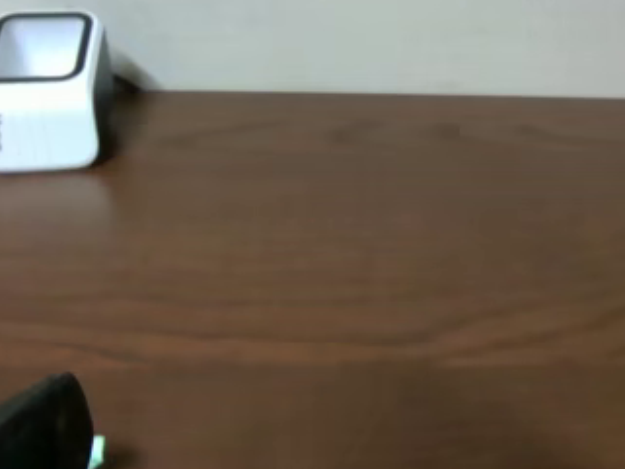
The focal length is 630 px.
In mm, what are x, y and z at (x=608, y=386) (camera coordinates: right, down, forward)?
(147, 76, 302)

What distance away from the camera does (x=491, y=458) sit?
0.275m

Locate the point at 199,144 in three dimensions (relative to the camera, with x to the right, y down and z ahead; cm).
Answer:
(-9.0, -7.3, 52.4)

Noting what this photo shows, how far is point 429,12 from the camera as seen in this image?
0.554m

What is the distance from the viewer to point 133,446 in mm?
291

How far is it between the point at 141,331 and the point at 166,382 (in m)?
0.040

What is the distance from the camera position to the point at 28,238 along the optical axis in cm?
42.5

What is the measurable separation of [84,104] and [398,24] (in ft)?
0.904

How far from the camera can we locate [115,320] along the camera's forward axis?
0.359 m

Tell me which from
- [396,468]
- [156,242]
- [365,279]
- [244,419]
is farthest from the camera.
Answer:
[156,242]

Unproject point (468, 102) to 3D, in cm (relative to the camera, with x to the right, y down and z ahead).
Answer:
(14.9, -12.6, 58.4)

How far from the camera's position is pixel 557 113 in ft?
1.841

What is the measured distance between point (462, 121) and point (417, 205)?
0.149 metres

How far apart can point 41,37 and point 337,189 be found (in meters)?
0.262

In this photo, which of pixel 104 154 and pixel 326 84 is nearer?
pixel 104 154

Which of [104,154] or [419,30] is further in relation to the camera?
[419,30]

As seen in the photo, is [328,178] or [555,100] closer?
[328,178]

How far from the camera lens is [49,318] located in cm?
36.1

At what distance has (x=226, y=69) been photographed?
23.65 inches

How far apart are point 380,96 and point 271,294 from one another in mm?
298

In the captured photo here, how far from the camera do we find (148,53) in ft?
1.961

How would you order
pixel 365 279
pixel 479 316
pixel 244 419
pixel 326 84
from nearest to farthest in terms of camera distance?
pixel 244 419, pixel 479 316, pixel 365 279, pixel 326 84

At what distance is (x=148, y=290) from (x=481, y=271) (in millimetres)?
196
